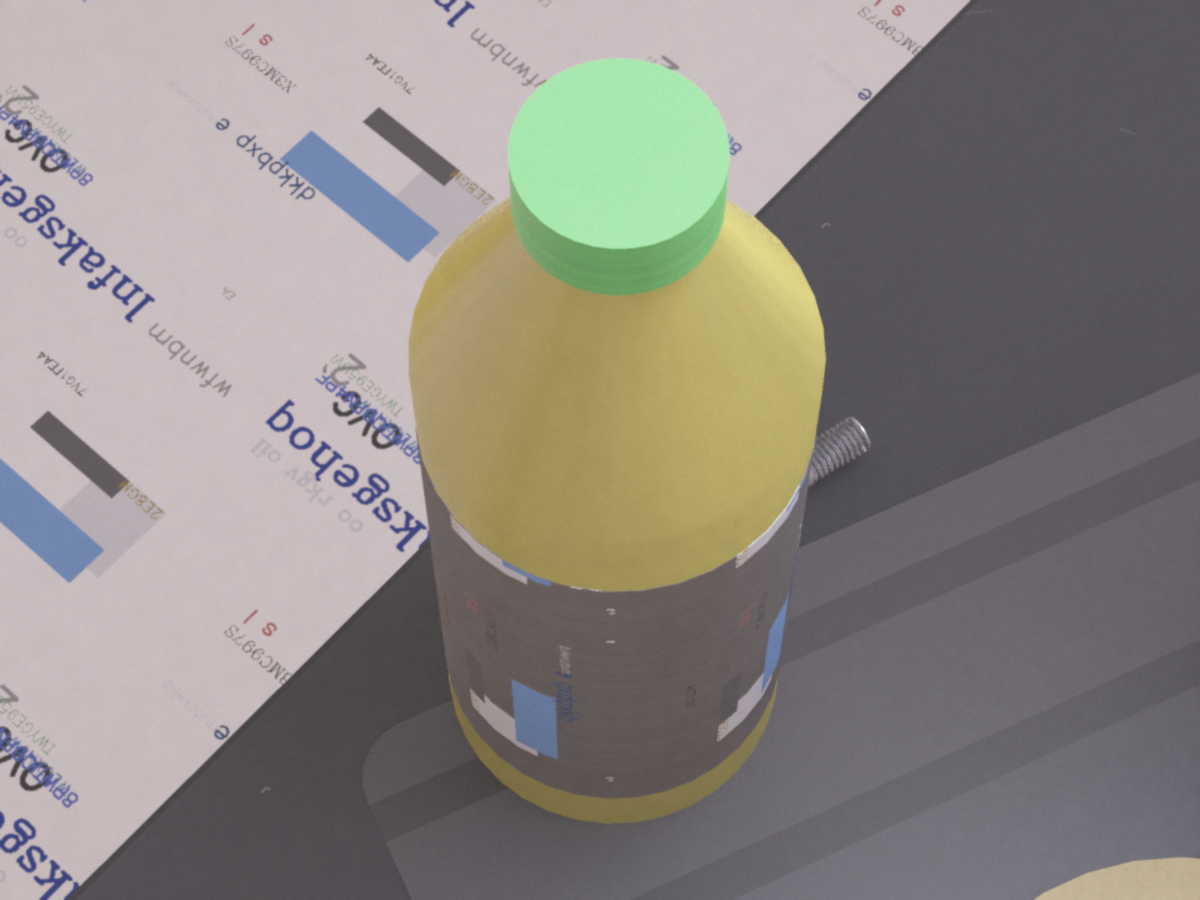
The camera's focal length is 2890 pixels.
1. Say the depth of the bottle at column 615, row 451.
a: 198 mm
b: 1876 mm
c: 420 mm
d: 887 mm
c
2. what depth is the spot at pixel column 683, row 194 at
a: 1204 mm
b: 221 mm
c: 684 mm
d: 388 mm
d
3. What's the camera depth reading for the spot at pixel column 475, row 597?
a: 674 mm
b: 957 mm
c: 1359 mm
d: 475 mm
d
4. Any idea how far the spot at pixel column 683, row 194 is from the bottle at column 615, row 451?
a: 47 mm
b: 31 mm
c: 21 mm
d: 71 mm
a
5. Give me the depth of the spot at pixel column 713, row 336.
a: 3815 mm
b: 1819 mm
c: 867 mm
d: 414 mm
d
6. is the spot at pixel column 614, row 565 closer than 200 mm to the camera
a: Yes
b: No
b
7. Depth estimate for the spot at pixel column 629, row 685, please.
a: 484 mm
b: 726 mm
c: 1631 mm
d: 1088 mm
a
8. Depth of the spot at pixel column 763, row 736 from the viewer?
a: 558 mm
b: 315 mm
a
